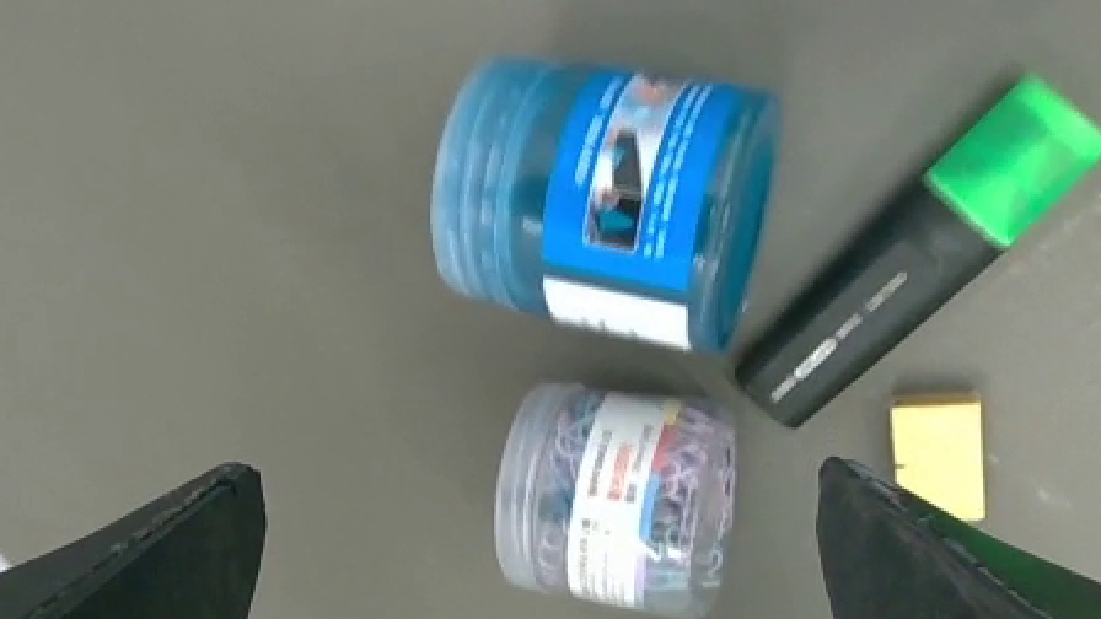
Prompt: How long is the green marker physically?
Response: ~10.4 centimeters

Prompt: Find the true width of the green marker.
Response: ~2.7 centimeters

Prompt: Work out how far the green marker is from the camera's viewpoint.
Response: ~23.3 centimeters

